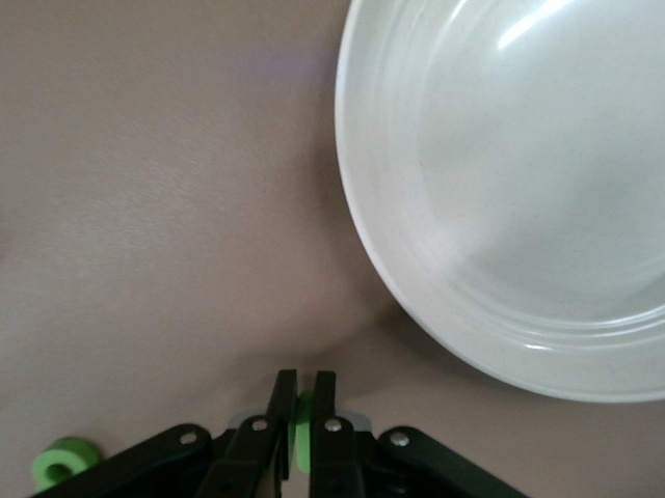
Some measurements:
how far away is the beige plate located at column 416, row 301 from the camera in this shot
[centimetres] It's about 13.8 centimetres away.
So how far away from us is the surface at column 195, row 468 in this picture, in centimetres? The surface at column 195, row 468 sits about 10.5 centimetres away.
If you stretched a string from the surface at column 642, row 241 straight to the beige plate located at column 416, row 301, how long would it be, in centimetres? approx 9.4 centimetres
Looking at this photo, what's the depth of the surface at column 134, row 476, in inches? Looks like 3.8 inches.
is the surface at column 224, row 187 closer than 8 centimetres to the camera No.
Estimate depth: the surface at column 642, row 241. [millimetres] It's 153 millimetres away.
